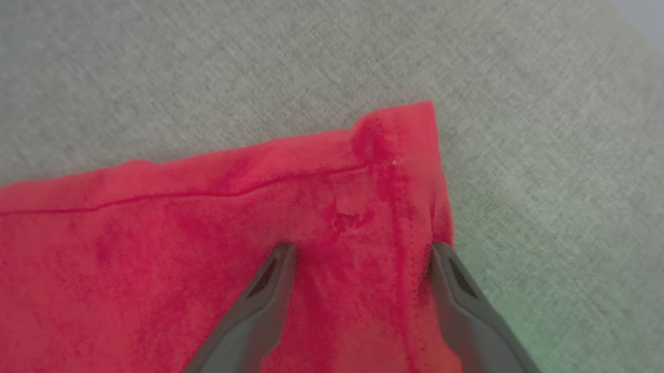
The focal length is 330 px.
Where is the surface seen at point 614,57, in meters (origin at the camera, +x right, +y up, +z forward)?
(0.103, 0.048, 0.112)

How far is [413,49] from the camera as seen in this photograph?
0.114 metres

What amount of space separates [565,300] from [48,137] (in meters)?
0.183

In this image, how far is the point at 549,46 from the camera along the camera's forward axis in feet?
0.369

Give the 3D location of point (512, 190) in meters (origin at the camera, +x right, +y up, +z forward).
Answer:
(0.061, -0.001, 0.107)

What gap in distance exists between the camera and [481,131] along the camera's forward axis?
10.9 cm

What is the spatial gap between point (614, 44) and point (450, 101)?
6.8cm

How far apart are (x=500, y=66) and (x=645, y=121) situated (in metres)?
0.057

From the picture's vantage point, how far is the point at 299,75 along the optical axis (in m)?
0.115

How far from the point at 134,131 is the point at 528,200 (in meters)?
0.136

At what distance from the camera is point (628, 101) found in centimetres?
11.0

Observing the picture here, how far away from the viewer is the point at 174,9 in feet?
0.390

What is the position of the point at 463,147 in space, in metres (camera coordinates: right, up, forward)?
(0.045, 0.013, 0.109)

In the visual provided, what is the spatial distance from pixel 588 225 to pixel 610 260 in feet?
0.046

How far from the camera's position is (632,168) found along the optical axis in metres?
0.106

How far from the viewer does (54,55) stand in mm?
119

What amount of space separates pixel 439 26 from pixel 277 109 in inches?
2.52

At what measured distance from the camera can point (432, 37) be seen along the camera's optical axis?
0.373 feet
